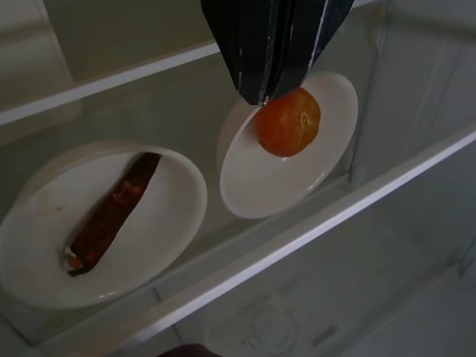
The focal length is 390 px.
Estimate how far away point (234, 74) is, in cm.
8.7
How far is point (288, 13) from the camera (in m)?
0.073
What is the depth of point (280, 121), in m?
0.304
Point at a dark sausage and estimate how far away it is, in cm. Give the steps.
Position in the image: (110, 209)
Edges: (69, 271), (159, 154)
Apparent span = √((159 − 69)² + (271 − 154)²) = 148 px
Real span ≈ 12.1 cm
Distance from the camera = focal length × real span / apparent span = 390 × 12.1 / 148 = 31.9 cm
